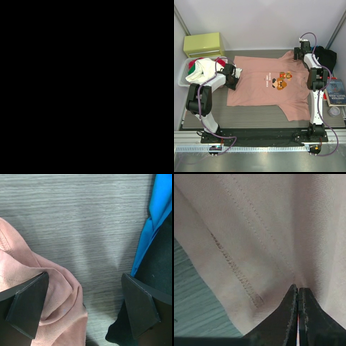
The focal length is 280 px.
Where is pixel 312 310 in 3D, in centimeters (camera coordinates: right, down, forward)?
(2.0, 1.9, 10.4)

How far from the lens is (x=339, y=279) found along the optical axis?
16.2 cm

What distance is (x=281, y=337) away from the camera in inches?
3.13

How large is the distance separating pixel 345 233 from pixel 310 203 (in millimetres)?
28

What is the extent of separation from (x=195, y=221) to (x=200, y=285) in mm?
40

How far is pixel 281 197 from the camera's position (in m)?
0.143

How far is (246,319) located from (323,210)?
0.085 m

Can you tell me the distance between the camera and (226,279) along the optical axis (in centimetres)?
17.0

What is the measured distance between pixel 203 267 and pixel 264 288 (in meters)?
0.038

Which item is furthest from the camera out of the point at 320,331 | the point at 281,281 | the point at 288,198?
the point at 281,281

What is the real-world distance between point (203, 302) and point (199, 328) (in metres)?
0.021

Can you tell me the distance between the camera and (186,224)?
157 millimetres

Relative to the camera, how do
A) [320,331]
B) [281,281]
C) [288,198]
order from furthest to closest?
[281,281] > [288,198] > [320,331]

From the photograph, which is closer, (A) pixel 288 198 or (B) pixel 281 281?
(A) pixel 288 198

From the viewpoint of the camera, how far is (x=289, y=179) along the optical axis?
138 millimetres

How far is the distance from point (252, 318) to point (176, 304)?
0.157ft

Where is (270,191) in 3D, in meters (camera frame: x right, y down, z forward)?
(0.005, -0.036, 0.143)

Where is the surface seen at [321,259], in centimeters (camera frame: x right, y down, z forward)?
(3.5, 0.0, 15.3)

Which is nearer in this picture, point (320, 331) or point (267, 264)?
point (320, 331)

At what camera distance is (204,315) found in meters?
0.184

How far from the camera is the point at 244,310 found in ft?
0.578

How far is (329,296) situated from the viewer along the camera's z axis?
0.553ft
